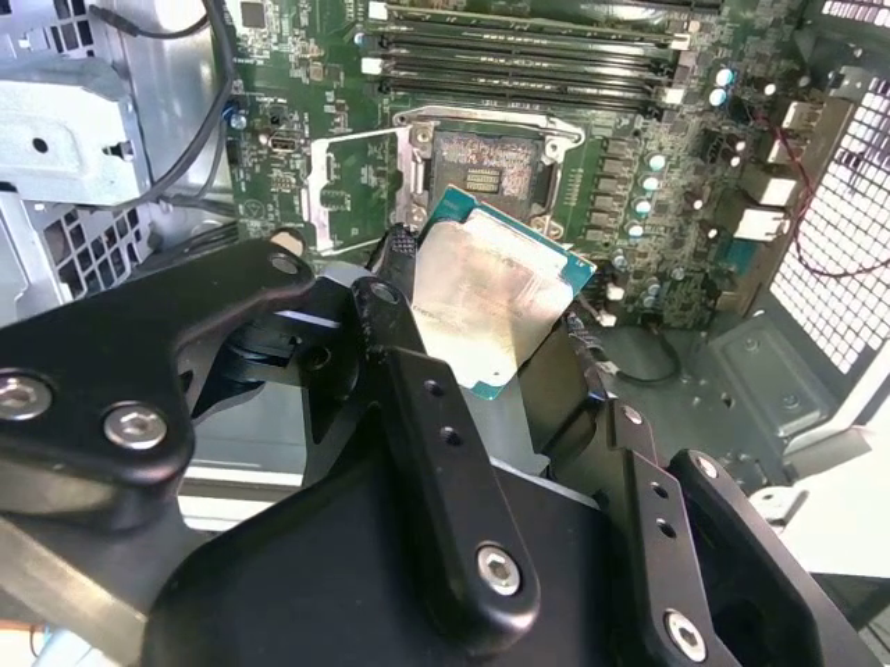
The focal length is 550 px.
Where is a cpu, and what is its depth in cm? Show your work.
Pixel: (481, 320)
Endpoints: (416, 260), (546, 336)
Apparent size = √((546 − 416)² + (336 − 260)²) = 151 px
Physical size ≈ 4.0 cm
Distance from the camera = focal length × physical size / apparent size = 550 × 4.0 / 151 = 14.6 cm
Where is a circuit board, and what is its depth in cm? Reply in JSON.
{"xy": [668, 85], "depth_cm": 27.2}
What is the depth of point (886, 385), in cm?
22.0
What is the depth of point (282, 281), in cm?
9.8
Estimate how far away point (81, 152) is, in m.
0.22
